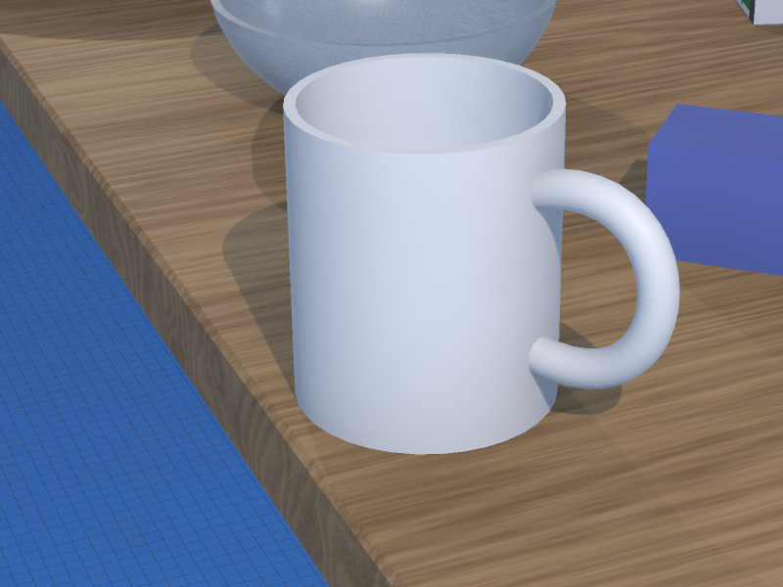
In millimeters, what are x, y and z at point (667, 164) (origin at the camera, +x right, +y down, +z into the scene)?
(80, -37, 551)

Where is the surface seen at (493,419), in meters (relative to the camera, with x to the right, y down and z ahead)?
(0.025, 0.031, 0.467)

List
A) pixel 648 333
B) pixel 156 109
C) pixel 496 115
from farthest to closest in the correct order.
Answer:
pixel 156 109
pixel 496 115
pixel 648 333

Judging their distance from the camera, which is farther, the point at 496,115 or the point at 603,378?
the point at 496,115

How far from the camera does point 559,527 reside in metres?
0.44

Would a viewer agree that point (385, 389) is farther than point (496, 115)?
No

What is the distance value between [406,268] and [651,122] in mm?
241

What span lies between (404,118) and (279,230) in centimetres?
10.1

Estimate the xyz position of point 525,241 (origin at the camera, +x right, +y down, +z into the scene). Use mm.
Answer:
(32, -12, 451)

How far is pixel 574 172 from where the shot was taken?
0.44 metres

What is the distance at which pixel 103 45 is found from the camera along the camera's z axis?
0.74 meters

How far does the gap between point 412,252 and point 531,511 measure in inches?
2.62

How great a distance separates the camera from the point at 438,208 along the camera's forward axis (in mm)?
437

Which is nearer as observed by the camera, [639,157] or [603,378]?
[603,378]

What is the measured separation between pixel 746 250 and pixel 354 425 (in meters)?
0.15

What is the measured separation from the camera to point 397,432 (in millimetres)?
465

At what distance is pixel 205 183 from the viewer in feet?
2.03

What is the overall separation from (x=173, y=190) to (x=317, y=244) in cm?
17.1

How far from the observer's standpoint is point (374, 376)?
0.46 metres

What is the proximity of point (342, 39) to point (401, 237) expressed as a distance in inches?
11.46

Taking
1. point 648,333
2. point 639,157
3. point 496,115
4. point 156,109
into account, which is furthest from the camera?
point 156,109

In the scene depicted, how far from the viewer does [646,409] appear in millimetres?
485

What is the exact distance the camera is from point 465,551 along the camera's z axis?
429 mm
